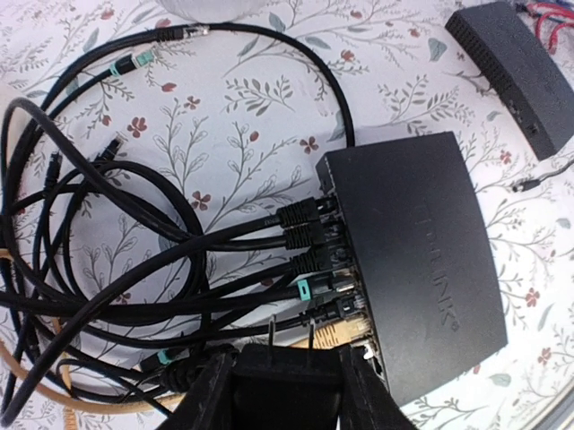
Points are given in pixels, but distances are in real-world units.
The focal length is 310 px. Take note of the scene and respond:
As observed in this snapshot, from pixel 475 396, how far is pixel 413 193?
175 mm

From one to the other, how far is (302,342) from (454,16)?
30.5 cm

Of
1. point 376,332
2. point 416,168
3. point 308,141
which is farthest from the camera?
point 308,141

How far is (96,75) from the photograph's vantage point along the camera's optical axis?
0.207 m

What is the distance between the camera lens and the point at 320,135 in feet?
0.687

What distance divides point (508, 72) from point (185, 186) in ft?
0.937

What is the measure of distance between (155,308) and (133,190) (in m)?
0.091

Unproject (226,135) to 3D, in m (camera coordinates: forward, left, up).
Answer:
(0.207, 0.041, 0.053)

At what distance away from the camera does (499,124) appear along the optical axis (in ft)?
0.715

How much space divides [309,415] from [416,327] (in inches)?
4.15

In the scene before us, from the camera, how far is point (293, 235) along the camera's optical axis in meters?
0.166

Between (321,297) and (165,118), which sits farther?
(165,118)

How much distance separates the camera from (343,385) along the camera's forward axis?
7.8 centimetres

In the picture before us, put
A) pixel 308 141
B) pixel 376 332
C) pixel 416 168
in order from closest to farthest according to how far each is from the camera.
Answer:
pixel 376 332 < pixel 416 168 < pixel 308 141

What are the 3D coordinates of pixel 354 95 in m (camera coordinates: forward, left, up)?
(0.216, -0.053, 0.087)

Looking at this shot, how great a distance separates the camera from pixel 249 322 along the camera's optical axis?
0.188m

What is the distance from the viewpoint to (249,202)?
200mm

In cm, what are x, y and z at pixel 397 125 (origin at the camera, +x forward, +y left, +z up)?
(21.3, -8.5, 6.4)

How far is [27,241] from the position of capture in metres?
0.189

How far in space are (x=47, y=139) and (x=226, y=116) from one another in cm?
16.3

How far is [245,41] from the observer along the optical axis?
222mm

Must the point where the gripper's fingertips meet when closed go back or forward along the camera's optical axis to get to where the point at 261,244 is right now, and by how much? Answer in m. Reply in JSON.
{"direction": "forward", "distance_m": 0.077}

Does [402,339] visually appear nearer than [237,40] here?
Yes

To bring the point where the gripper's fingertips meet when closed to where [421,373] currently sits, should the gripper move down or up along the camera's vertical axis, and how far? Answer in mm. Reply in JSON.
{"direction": "down", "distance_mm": 45}

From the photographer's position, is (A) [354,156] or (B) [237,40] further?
(B) [237,40]

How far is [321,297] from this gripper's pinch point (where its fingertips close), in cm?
7.8

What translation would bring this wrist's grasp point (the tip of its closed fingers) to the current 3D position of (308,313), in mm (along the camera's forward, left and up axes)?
(68, -13, -4)
